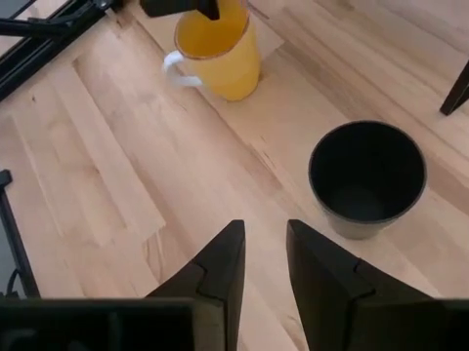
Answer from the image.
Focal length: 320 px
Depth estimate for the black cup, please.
28.2 centimeters

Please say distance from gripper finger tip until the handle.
37.6 centimeters

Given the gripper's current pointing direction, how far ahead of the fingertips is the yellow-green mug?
31.4 centimeters

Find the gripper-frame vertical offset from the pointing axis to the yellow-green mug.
up: 7.6 centimeters

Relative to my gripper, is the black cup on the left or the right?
right

